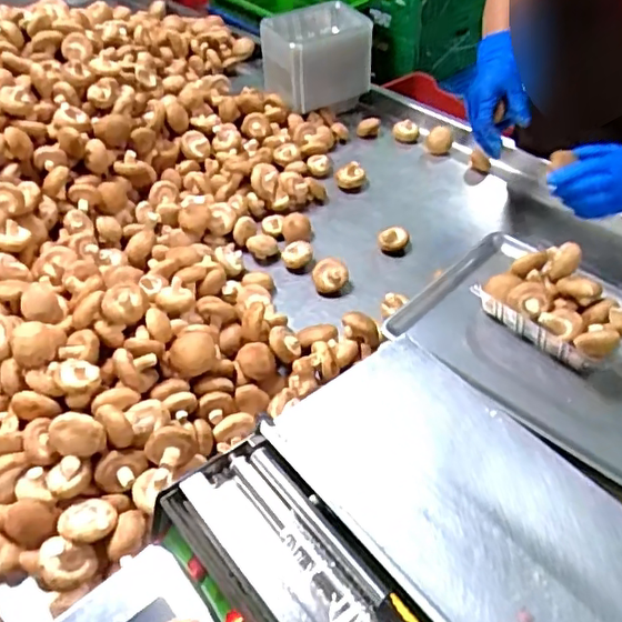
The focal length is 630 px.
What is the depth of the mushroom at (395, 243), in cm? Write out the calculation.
Edges: (377, 241), (410, 241)
Physical span ≈ 5.1 cm
Span in the image = 410 - 377 = 33 px
Depth = focal length × physical span / span in the image = 630 × 5.1 / 33 = 97.4 cm
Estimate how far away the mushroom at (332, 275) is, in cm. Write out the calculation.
Edges: (330, 257), (330, 297)
Physical span ≈ 5.8 cm
Span in the image = 297 - 257 = 40 px
Depth = focal length × physical span / span in the image = 630 × 5.8 / 40 = 91.3 cm
